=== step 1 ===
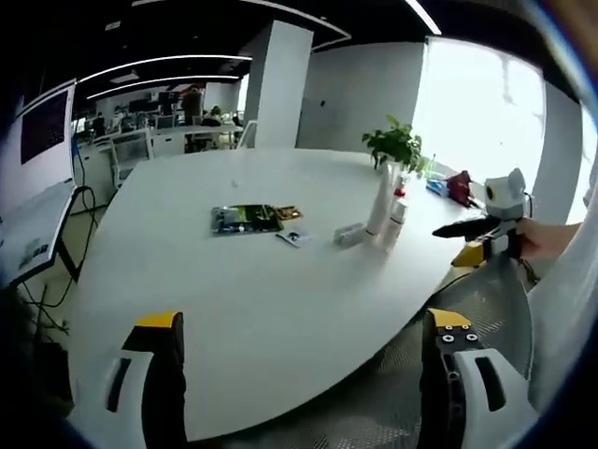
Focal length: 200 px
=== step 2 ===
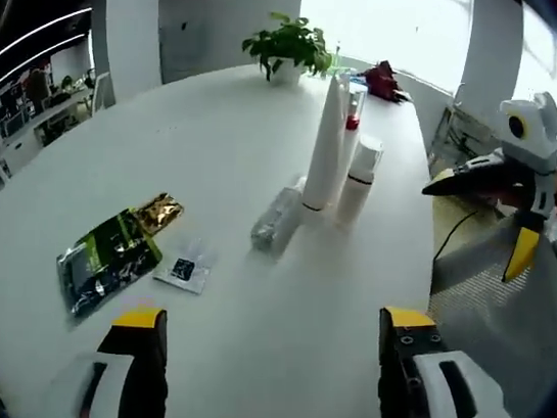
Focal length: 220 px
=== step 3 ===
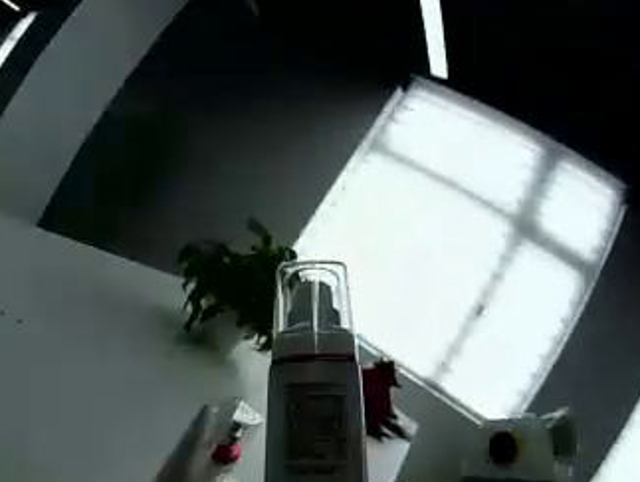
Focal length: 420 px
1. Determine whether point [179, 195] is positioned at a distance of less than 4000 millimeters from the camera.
yes
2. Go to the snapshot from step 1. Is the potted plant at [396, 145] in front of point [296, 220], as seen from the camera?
no
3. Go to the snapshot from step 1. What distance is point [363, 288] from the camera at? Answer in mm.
315 millimeters
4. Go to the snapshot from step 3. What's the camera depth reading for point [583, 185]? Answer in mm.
2369 millimeters
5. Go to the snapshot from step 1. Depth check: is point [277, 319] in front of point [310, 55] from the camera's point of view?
yes
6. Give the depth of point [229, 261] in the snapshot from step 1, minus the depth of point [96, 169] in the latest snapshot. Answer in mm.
-2936 millimeters
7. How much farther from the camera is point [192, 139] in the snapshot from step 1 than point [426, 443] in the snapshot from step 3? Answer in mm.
1238 millimeters
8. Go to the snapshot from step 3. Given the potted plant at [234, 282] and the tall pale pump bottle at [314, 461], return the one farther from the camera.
the potted plant
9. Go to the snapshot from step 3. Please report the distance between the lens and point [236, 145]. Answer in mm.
3033 millimeters
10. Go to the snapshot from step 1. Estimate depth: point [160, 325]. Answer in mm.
70 millimeters
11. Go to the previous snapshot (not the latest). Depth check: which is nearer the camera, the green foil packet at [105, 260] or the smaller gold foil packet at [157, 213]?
the green foil packet
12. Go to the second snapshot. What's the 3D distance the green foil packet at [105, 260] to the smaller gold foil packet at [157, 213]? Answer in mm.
101 millimeters
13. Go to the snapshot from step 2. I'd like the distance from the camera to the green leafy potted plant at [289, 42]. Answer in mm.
682 millimeters
